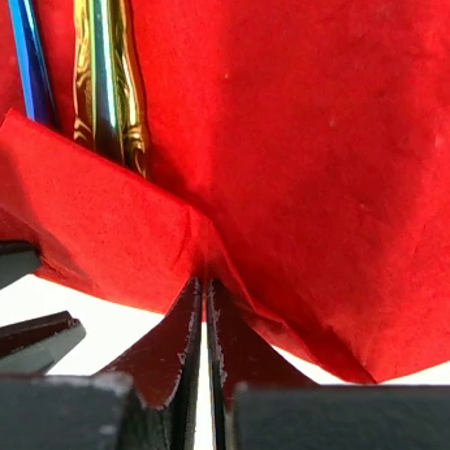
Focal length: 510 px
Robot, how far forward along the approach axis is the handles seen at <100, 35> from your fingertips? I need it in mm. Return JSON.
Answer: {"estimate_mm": 25}
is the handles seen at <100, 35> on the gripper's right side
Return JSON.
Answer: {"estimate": false}
